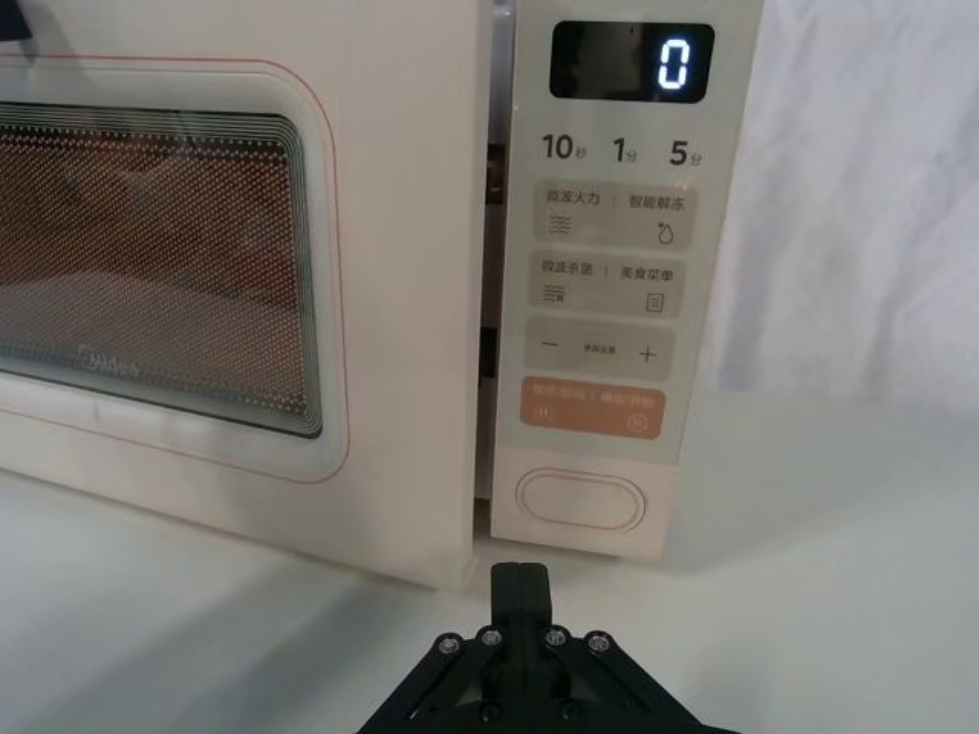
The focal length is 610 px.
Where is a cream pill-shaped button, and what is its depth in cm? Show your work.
Position in the image: (552, 496)
Opposite edges: (518, 491), (644, 508)
Apparent span = sqrt((644 - 518)^2 + (508 - 491)^2) = 127 px
True span: about 5.6 cm
Depth = focal length * true span / apparent span = 610 * 5.6 / 127 = 26.9 cm
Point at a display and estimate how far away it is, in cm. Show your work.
Position in the image: (627, 61)
Opposite edges: (553, 60), (710, 64)
Apparent span = sqrt((710 - 553)^2 + (64 - 60)^2) = 157 px
True span: about 5.2 cm
Depth = focal length * true span / apparent span = 610 * 5.2 / 157 = 20.2 cm
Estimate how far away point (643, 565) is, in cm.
29.4
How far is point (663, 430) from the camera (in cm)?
24.6
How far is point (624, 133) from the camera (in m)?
0.208
